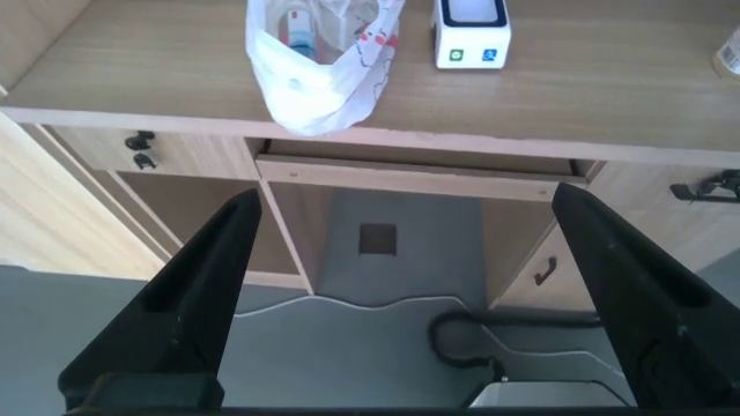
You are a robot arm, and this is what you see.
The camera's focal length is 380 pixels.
closer to camera (the surface at (x=140, y=325) vs the surface at (x=419, y=54)) ... the surface at (x=140, y=325)
foreground pick, the surface at (x=412, y=254) vs the surface at (x=337, y=16) ... the surface at (x=337, y=16)
range to the surface at (x=393, y=236) ... 122.6 centimeters
depth to the surface at (x=380, y=151) ... 57.3 centimeters
the surface at (x=692, y=134) depth ... 48.2 centimeters
straight-line distance the surface at (x=140, y=325) to the surface at (x=412, y=254) ... 112.9 centimeters
